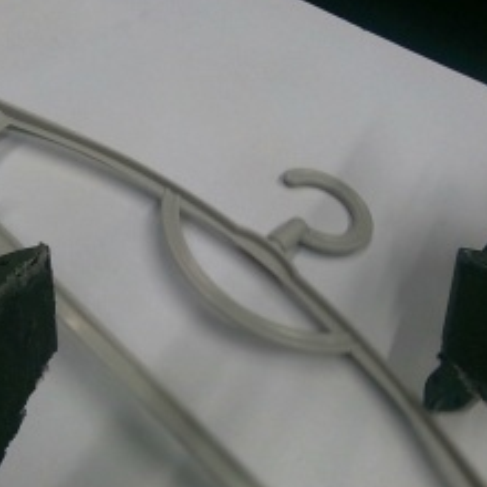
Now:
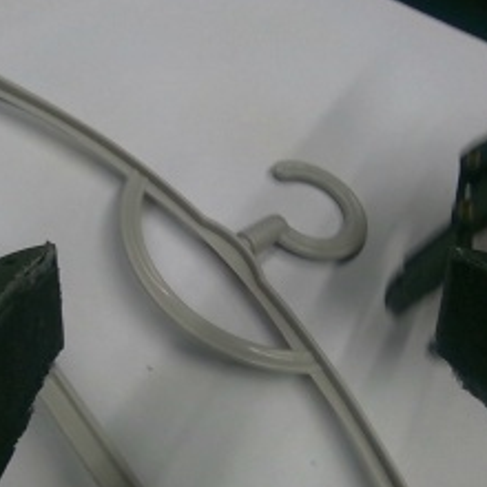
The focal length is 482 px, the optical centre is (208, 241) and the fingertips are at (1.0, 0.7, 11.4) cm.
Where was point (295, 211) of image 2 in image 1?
[312, 212]
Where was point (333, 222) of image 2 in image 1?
[343, 220]
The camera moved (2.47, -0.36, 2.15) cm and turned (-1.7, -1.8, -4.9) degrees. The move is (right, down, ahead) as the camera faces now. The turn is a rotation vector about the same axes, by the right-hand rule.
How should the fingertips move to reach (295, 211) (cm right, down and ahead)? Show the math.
In image 1: (312, 212)
Lens distortion: small
Corrected for the turn = (312, 212) rotated by (1.7, 1.8, 4.9) degrees = (331, 207)
Disparity in x = 331 - 295 = 36 px
Pixels from centre = 331 - 208 = 123 px
Depth = (focal length · move right - pixels from centre · move ahead) / disparity = (482 · 2.47 - 123 · 2.15) / 36 = (1190.54 - 264.45) / 36 = 926.09 / 36 = 25.7 cm
Right of the camera = (x - centre x) · depth / focal length = (295 - 208) · 25.7 / 482 = 4.6 cm
Down from the camera = (y - centre y) · depth / focal length = (211 - 241) · 25.7 / 482 = -1.6 cm
Offset = (right, down, depth) - fingertips = (4.6, -1.6, 25.7) - (1.0, 0.7, 11.4) = (3.6, -2.3, 14.3) cm
Would closing now pinch that exact spot? no
